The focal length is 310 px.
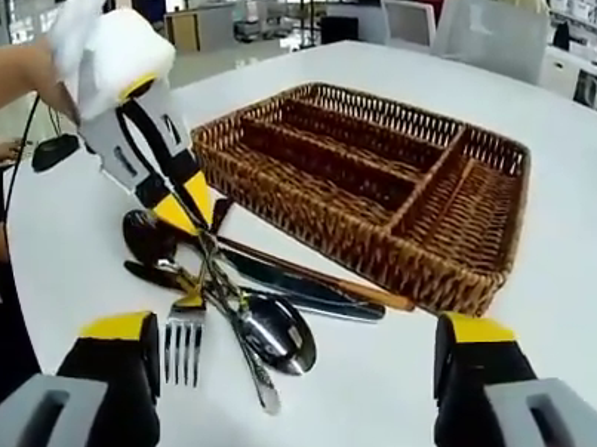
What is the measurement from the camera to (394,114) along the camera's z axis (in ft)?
1.346

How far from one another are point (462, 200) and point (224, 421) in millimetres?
303

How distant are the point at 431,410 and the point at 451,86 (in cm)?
70.7

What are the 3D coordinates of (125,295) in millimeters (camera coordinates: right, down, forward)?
(-144, 65, 231)

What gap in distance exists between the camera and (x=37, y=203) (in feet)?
1.054

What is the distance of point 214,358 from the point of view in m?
0.196

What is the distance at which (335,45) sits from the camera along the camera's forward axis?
0.988 metres

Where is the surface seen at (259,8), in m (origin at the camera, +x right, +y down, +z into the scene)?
(-0.637, -3.556, 4.293)

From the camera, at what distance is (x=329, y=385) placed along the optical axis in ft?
0.597

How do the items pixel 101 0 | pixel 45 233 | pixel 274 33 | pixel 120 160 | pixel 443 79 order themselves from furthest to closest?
pixel 274 33 > pixel 443 79 > pixel 45 233 > pixel 120 160 > pixel 101 0

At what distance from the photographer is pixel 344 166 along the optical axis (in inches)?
12.27

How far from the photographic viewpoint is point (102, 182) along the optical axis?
0.355 metres

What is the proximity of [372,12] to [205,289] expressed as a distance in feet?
13.586

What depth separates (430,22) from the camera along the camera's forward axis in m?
1.446

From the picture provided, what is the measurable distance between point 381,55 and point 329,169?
29.83 inches

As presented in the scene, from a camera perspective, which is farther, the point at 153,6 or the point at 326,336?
the point at 153,6

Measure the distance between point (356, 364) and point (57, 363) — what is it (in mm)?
225

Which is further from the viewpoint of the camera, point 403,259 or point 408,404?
point 403,259

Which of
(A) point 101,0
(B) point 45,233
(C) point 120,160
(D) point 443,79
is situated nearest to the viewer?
(A) point 101,0

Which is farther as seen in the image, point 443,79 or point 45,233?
point 443,79

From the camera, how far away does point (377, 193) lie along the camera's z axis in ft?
0.984

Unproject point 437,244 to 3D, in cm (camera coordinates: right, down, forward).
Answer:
(12.5, 2.2, 26.4)

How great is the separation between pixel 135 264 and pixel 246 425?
0.172 meters
